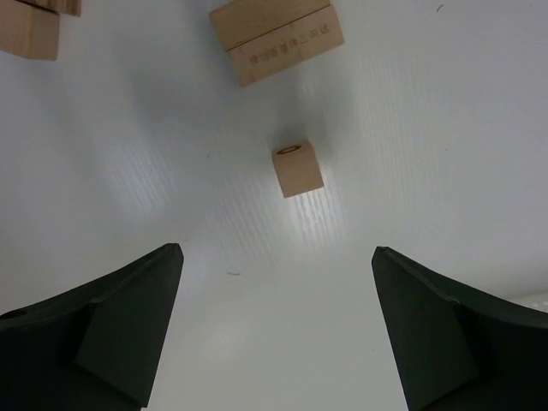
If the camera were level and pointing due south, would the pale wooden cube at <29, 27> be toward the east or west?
East.
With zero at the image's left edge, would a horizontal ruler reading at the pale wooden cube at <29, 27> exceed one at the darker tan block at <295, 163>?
No.
